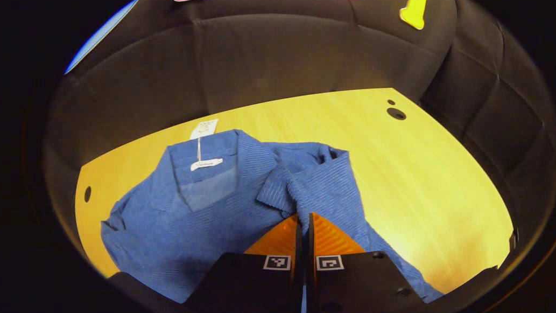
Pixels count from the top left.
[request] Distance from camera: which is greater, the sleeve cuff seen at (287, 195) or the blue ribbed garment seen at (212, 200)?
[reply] The blue ribbed garment.
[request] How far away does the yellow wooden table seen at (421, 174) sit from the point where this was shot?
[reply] ~239 millimeters.
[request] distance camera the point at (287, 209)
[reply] ~177 millimeters.
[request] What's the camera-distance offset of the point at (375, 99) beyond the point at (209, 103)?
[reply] ~58 millimeters.
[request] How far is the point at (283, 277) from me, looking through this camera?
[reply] ~60 millimeters.
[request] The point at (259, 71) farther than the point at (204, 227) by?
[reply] ~133 millimeters.
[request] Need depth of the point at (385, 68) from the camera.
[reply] ~361 millimeters.
